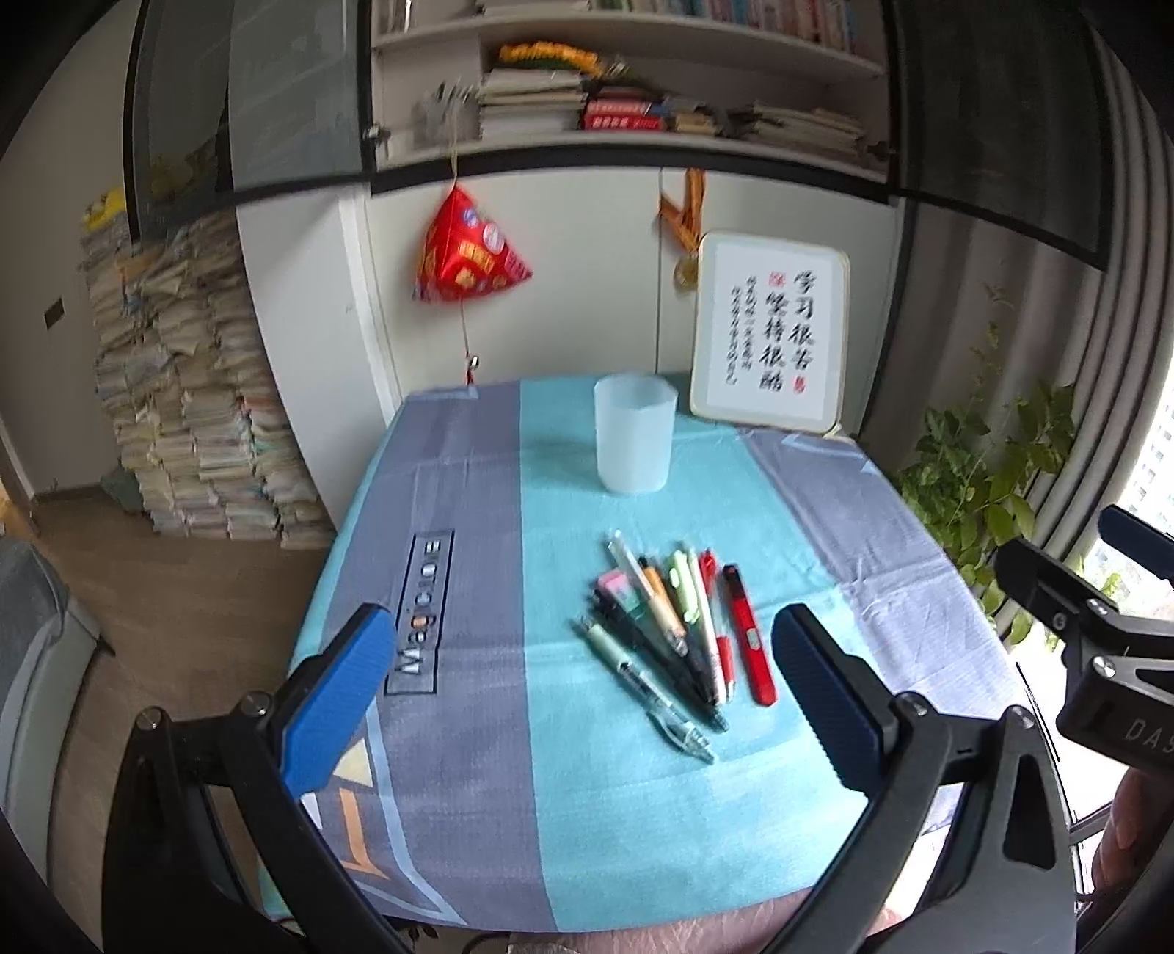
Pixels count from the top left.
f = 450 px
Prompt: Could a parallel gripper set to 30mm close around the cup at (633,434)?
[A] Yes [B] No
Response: B

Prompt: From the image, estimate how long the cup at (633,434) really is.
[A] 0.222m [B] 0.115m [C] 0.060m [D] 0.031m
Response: B

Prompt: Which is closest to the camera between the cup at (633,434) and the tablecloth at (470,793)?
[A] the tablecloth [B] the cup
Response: A

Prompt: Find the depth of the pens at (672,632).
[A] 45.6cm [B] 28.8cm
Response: B

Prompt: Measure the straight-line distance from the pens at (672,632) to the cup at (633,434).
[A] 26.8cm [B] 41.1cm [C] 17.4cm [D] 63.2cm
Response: C

